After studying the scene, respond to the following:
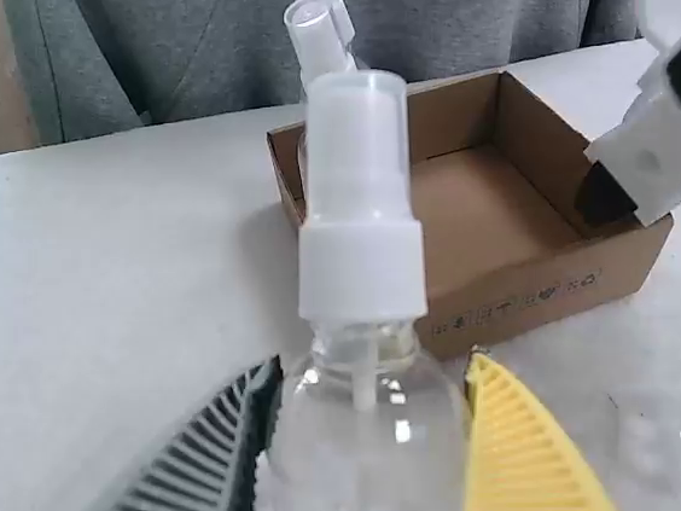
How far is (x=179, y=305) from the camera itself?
299 mm

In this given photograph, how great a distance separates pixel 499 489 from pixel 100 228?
0.331 meters

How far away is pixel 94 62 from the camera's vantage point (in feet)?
1.579

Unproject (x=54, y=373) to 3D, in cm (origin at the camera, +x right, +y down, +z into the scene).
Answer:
(-14.7, 6.1, 27.8)

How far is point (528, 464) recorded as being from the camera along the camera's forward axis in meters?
0.090

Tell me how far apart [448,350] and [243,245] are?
135 mm

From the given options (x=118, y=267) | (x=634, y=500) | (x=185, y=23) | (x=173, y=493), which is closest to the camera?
(x=173, y=493)

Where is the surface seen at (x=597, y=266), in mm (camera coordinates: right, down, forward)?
(125, 5, 269)

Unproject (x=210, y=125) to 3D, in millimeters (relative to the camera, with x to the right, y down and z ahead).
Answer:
(-102, -103, 432)

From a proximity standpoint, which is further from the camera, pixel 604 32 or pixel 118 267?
pixel 604 32

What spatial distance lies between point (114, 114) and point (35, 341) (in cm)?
28.8

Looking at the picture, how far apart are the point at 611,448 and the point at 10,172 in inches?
17.38

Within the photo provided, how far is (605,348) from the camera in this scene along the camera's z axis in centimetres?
27.4

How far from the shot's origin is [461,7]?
477 millimetres

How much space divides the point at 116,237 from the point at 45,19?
243 millimetres

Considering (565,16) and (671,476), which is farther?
(565,16)

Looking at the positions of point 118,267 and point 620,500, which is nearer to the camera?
point 620,500

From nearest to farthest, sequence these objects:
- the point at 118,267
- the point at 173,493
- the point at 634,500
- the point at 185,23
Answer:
the point at 173,493 → the point at 634,500 → the point at 118,267 → the point at 185,23

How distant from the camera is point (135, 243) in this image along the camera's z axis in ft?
1.118

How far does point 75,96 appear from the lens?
0.507 metres

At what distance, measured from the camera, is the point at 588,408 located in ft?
0.823

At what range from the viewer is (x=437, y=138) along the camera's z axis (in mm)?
395

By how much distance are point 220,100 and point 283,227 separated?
24.4 centimetres
